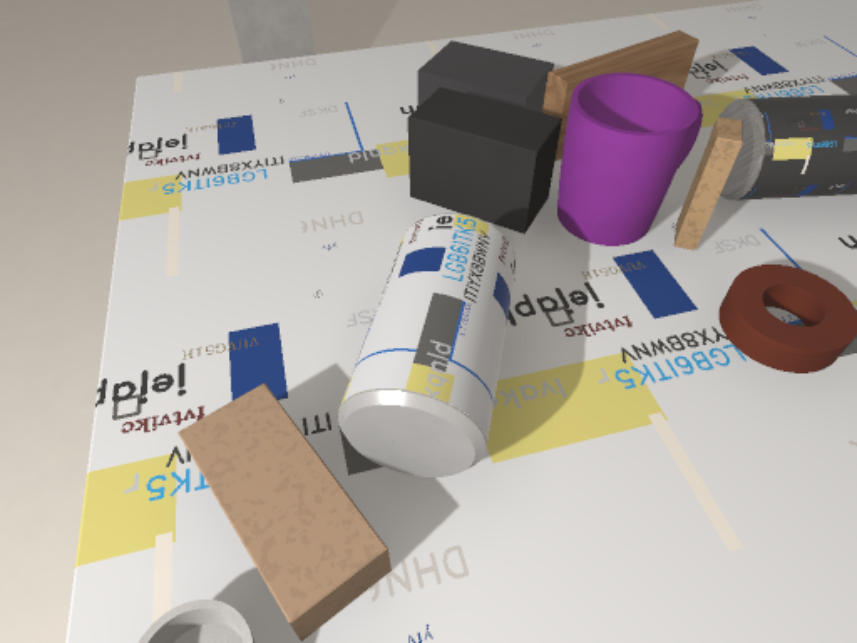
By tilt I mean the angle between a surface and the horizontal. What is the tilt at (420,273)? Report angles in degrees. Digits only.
18
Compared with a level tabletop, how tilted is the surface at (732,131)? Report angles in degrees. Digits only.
1
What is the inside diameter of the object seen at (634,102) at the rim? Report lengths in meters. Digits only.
0.065
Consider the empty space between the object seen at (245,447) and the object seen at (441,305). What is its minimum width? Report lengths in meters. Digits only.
0.014
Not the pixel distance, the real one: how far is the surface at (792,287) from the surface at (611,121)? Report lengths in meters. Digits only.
0.151
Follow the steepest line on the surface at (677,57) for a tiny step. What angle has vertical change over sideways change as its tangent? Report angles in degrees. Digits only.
89
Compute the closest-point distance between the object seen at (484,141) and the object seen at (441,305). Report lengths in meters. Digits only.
0.065
